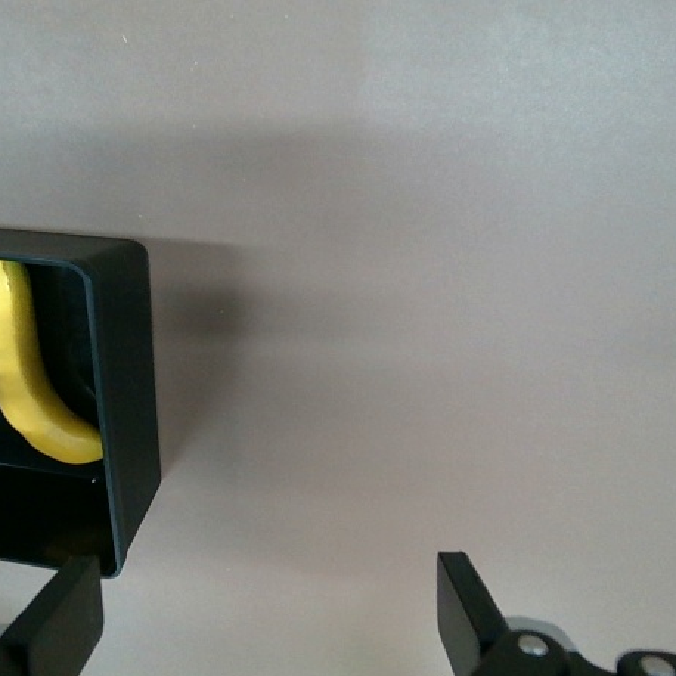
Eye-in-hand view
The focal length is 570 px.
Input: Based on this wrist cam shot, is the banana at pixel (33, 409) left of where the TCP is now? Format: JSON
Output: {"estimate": true}
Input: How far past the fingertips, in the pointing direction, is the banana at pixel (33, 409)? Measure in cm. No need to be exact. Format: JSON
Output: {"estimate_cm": 29}
